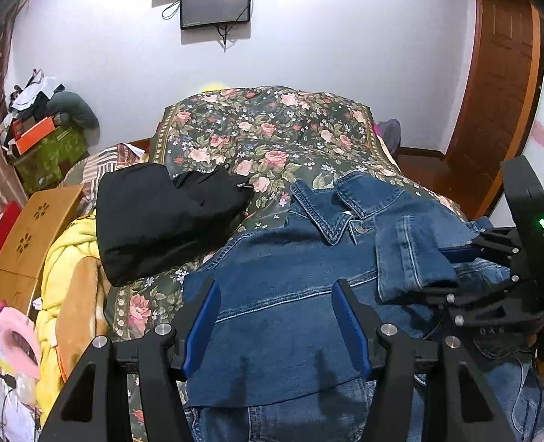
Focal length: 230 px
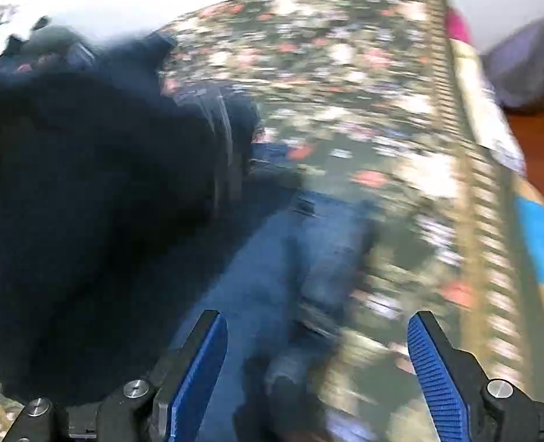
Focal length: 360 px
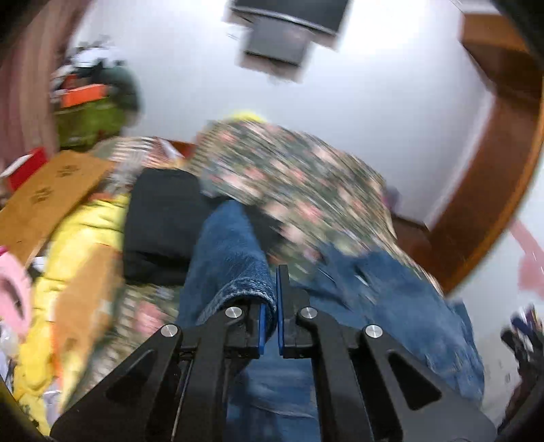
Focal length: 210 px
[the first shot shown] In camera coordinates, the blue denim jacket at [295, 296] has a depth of 9.6 inches.
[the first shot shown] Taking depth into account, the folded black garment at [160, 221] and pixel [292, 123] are 20.1 inches apart.
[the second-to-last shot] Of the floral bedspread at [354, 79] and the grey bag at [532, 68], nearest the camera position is the floral bedspread.
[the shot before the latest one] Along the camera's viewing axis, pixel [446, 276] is 8.7 inches out.
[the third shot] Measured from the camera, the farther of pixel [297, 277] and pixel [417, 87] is pixel [417, 87].
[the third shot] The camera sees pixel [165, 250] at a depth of 11.1 inches.
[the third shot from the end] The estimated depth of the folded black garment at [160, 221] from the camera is 12.4 inches.
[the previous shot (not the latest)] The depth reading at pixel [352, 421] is 6.2 inches.
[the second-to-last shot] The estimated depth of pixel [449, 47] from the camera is 22.7 inches.
